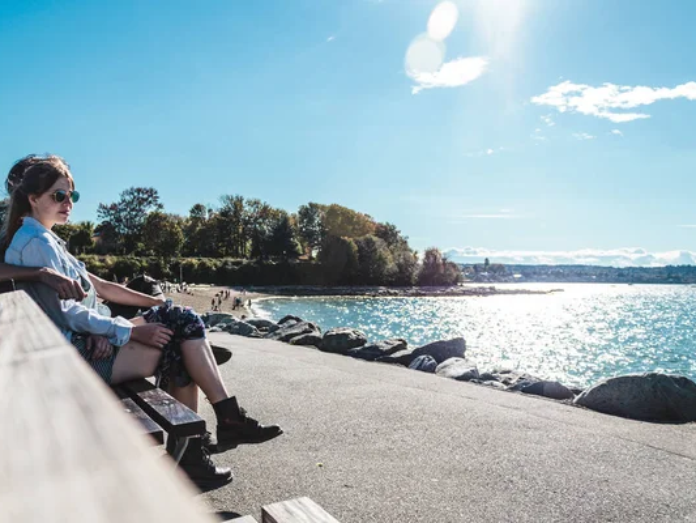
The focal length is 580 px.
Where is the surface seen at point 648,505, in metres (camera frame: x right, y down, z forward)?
(2.02, 1.64, 3.98)

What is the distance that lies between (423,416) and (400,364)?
168 inches

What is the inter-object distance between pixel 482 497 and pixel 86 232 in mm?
82939

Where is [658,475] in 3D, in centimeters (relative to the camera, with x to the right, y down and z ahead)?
(241, 166, 459)

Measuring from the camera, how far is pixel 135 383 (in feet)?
10.3

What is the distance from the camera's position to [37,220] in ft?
10.8

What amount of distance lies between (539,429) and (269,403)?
292 cm

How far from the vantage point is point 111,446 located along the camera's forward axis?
26.7 inches

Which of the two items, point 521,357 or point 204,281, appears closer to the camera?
point 521,357

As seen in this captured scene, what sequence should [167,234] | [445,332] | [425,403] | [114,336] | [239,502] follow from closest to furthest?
1. [114,336]
2. [239,502]
3. [425,403]
4. [445,332]
5. [167,234]

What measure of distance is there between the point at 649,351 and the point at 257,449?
36.9 metres

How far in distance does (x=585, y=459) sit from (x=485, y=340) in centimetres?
3457

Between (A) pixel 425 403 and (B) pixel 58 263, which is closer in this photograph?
(B) pixel 58 263

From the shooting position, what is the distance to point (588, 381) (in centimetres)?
2324

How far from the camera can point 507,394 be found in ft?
24.9

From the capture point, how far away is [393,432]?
5498mm

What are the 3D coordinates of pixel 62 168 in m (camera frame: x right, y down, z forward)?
(-1.67, -0.54, 3.36)

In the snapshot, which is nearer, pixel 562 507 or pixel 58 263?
pixel 58 263

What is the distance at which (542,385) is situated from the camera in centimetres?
820

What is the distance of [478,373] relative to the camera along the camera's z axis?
909 centimetres

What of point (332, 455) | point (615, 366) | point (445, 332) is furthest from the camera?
point (445, 332)

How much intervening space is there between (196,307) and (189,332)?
4622 centimetres

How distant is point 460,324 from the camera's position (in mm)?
49600
